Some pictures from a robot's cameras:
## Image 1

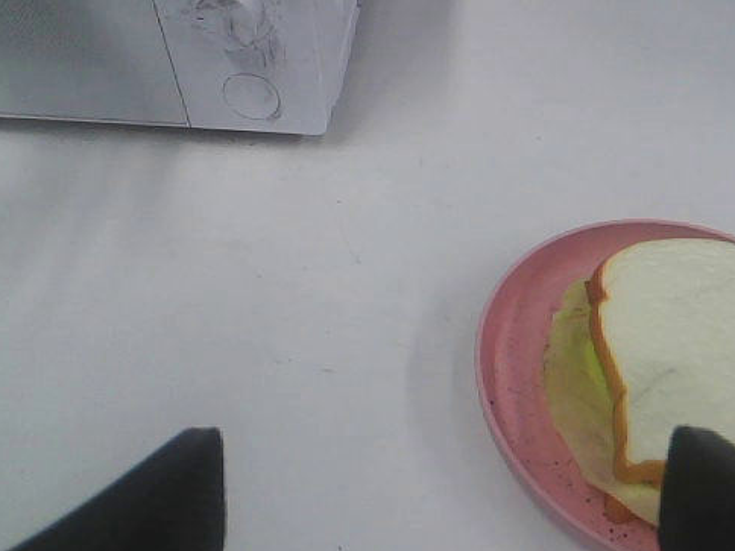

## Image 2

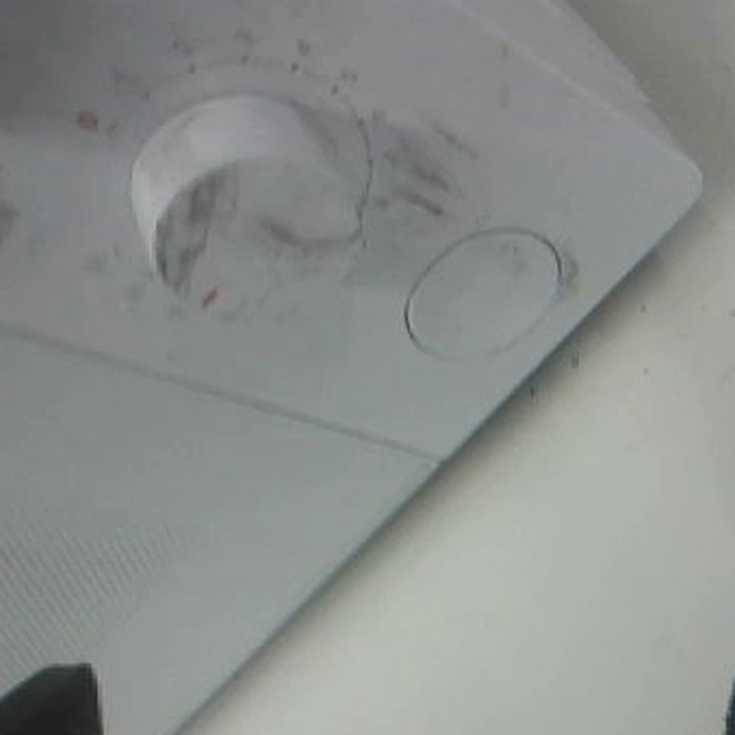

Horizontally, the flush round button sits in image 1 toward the left.
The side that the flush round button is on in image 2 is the right.
